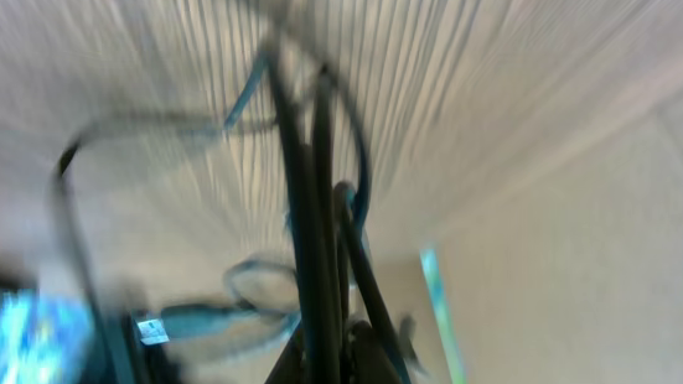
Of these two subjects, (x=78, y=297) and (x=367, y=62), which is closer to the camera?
(x=367, y=62)

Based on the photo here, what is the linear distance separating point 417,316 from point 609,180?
656 mm

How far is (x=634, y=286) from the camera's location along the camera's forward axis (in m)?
0.47

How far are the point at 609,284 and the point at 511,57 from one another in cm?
38.5

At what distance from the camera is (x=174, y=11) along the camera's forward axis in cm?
18.2

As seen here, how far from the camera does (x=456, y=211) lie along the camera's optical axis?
26.34 inches

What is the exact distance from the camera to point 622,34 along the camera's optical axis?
0.27 meters

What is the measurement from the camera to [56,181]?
31.0cm

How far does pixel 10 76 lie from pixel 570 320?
2.200 feet

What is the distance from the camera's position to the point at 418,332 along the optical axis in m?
1.02

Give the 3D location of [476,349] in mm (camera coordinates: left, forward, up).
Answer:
(-294, 869, -344)

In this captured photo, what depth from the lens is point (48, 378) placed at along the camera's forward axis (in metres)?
0.88

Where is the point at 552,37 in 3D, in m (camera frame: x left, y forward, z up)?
(-0.134, 0.256, 0.098)

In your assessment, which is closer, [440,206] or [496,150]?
[496,150]

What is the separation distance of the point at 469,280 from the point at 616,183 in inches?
17.13

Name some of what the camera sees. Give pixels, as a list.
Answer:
- cables (314,195)

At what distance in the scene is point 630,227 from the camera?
0.46 metres
